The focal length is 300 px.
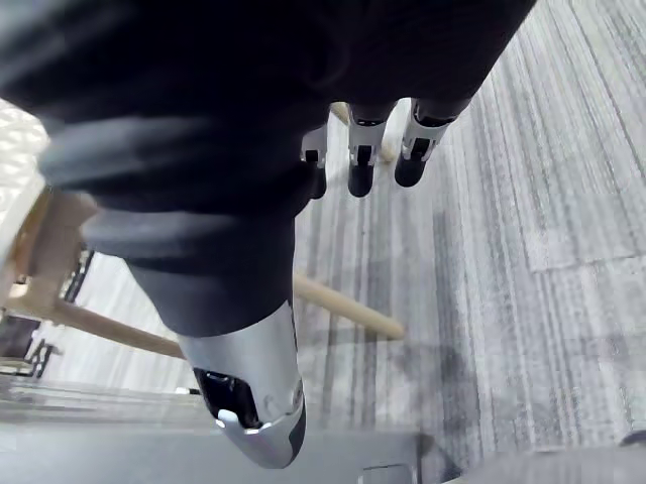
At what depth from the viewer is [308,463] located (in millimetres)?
246

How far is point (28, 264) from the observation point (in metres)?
0.18

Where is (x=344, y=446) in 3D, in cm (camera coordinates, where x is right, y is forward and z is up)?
(2.7, 27.8, -17.6)

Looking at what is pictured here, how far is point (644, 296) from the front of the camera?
0.28 m

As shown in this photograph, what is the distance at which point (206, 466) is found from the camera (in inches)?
7.58

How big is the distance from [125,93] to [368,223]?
558mm

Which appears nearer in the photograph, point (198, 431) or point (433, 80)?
point (433, 80)

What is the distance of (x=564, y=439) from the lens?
0.28 meters

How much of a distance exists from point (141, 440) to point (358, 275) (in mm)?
424

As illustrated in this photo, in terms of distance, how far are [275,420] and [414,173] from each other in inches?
5.01

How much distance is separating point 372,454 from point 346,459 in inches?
1.56

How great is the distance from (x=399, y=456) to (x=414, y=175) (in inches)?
12.34

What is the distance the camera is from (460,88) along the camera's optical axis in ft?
0.26

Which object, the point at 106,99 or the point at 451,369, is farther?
the point at 451,369

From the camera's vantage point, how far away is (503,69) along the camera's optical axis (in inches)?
19.45

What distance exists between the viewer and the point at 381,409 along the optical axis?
428mm

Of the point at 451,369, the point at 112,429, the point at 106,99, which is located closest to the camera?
the point at 106,99

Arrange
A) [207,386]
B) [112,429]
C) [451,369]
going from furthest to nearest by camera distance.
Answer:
1. [451,369]
2. [112,429]
3. [207,386]

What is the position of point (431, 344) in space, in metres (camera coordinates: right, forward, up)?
(0.157, 0.410, -0.122)

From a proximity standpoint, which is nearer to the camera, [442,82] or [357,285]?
[442,82]

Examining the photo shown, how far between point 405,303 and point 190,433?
34.7 cm

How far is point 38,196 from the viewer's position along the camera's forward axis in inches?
7.37

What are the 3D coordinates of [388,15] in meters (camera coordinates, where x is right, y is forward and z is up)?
(0.012, 0.049, 0.039)
